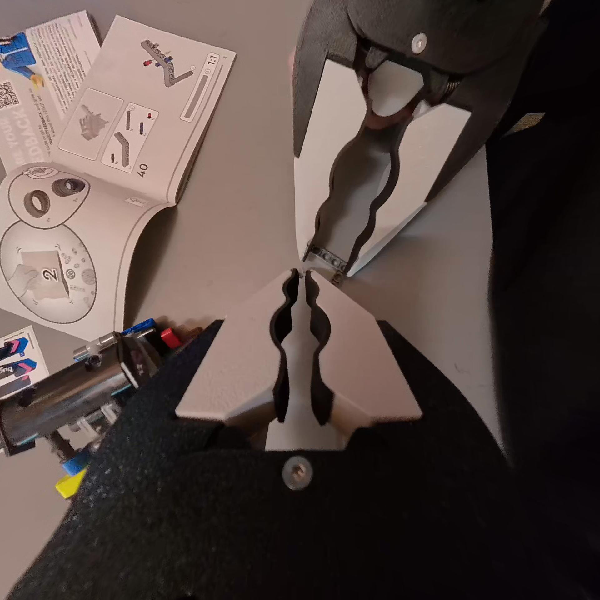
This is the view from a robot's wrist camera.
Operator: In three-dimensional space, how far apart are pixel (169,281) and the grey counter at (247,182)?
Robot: 0.098 m
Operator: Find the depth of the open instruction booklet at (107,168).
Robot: 0.194 m
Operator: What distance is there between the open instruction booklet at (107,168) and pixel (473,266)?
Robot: 0.289 m
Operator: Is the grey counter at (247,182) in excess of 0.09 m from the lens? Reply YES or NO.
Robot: YES
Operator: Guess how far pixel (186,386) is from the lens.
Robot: 0.071 m
